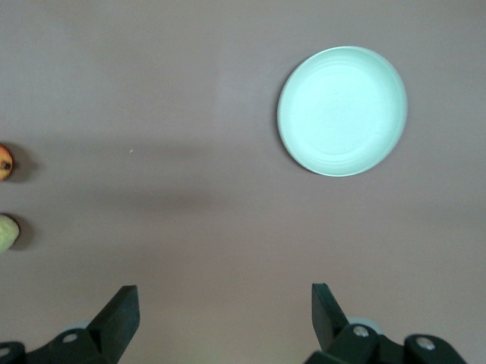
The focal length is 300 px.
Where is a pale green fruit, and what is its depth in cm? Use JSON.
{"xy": [9, 227], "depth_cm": 54.5}
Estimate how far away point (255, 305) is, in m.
0.628
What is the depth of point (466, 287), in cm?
62.9
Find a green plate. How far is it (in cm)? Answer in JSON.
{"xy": [343, 100], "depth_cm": 53.5}
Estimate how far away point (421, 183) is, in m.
0.577
